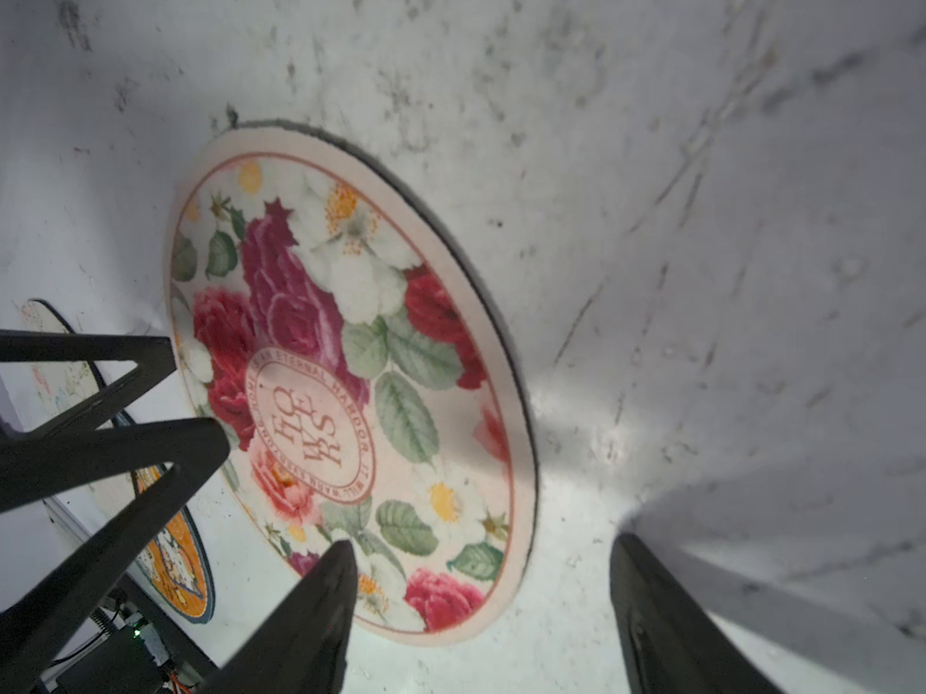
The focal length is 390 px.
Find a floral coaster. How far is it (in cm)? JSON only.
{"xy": [338, 342], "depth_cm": 12.5}
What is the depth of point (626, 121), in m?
0.071
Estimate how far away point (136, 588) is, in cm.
37.9
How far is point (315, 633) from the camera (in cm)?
7.4
